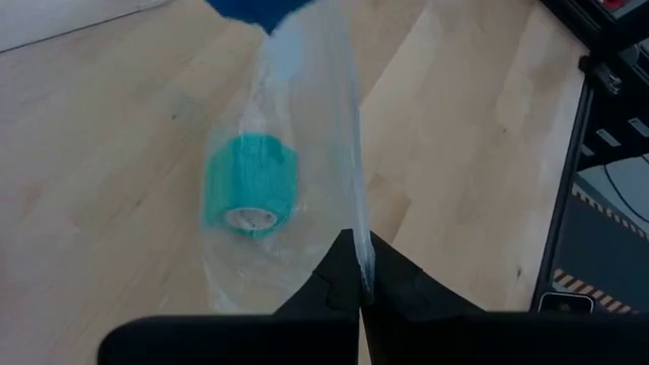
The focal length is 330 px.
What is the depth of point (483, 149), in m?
0.346
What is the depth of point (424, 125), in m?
0.323
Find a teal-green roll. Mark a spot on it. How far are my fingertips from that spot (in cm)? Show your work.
Where the fingertips would meet: pixel (357, 242), depth: about 11.0 cm
Teal-green roll: pixel (250, 167), depth: about 20.0 cm
Ahead = object depth - fingertip depth = 20.0 - 11.0 = 9.0 cm
Right of the fingertips: about -5.6 cm
Down from the fingertips: about -3.0 cm
Distance = sqrt(ahead^2 + right^2 + down^2) = sqrt(9.0^2 + (-5.6)^2 + (-3.0)^2) = 11.0 cm
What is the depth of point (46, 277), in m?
0.183
